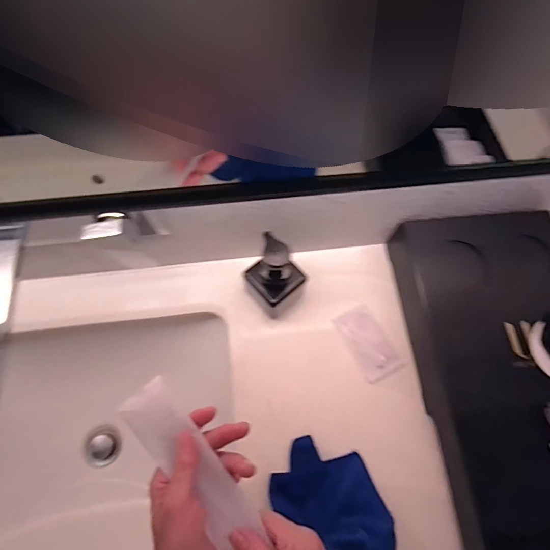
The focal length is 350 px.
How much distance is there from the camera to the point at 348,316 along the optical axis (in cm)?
52.2

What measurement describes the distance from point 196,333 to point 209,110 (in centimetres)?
34.4

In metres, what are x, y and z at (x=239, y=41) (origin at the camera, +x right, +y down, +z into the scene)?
(-0.052, -0.344, 0.513)

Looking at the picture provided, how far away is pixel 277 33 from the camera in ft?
1.794

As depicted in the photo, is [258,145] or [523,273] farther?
[258,145]

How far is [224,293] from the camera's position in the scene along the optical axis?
51.9 cm

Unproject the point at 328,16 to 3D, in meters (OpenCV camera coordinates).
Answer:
(0.088, -0.426, 0.573)

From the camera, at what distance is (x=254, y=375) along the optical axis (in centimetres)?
50.3

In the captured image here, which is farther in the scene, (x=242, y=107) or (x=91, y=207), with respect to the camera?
(x=242, y=107)

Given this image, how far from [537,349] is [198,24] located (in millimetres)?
605

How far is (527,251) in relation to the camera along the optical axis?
1.622 ft

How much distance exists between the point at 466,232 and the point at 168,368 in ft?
1.640

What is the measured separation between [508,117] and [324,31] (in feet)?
1.209

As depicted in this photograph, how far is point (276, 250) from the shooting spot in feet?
1.360

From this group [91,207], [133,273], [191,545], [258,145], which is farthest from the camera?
[258,145]

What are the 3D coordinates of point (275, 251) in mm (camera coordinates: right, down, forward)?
(0, -28, 414)

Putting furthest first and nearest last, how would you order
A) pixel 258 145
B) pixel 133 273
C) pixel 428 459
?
pixel 258 145 → pixel 133 273 → pixel 428 459

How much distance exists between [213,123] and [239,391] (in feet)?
1.283

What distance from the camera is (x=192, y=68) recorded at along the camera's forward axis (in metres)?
0.470

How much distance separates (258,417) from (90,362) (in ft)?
0.851

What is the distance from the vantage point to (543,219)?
50.8 cm

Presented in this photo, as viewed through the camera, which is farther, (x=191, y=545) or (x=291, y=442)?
(x=291, y=442)

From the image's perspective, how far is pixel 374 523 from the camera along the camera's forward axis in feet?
1.320
